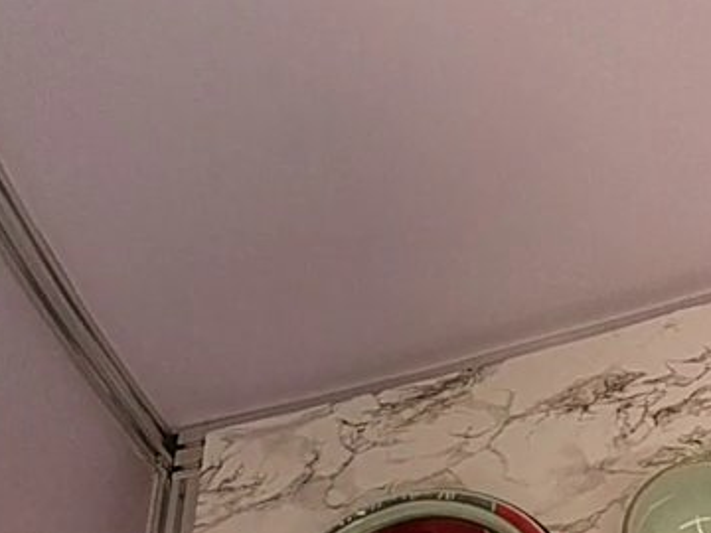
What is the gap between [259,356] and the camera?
2.145 feet

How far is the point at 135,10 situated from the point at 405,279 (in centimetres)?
32.9

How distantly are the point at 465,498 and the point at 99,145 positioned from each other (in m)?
0.404

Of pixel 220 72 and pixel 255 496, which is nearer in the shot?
pixel 220 72

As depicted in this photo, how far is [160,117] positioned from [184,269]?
145 mm

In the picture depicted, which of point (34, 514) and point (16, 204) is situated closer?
point (34, 514)

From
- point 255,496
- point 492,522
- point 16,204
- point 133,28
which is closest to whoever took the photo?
point 492,522

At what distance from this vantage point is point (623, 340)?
0.596 m

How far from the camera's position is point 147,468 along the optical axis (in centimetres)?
68.1

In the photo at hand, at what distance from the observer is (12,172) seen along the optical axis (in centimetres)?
53.5

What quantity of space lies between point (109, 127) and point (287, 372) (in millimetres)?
297

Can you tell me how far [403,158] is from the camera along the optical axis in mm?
539

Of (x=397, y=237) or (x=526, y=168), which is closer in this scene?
(x=526, y=168)

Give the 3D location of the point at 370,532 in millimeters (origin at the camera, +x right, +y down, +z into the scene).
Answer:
(7, 195, 465)

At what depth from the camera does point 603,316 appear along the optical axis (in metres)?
0.626

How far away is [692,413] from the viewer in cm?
50.3

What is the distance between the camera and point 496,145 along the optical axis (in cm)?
53.3

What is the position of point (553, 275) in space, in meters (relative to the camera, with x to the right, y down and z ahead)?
(0.186, 0.008, 0.608)

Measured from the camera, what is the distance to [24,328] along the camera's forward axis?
55.3 cm

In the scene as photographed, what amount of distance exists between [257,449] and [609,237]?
0.392 meters

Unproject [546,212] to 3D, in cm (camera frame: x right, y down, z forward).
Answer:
(16.7, -4.9, 56.9)

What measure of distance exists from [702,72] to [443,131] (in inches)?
8.95

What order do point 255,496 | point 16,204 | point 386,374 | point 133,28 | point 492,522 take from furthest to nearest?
point 386,374 → point 255,496 → point 16,204 → point 133,28 → point 492,522
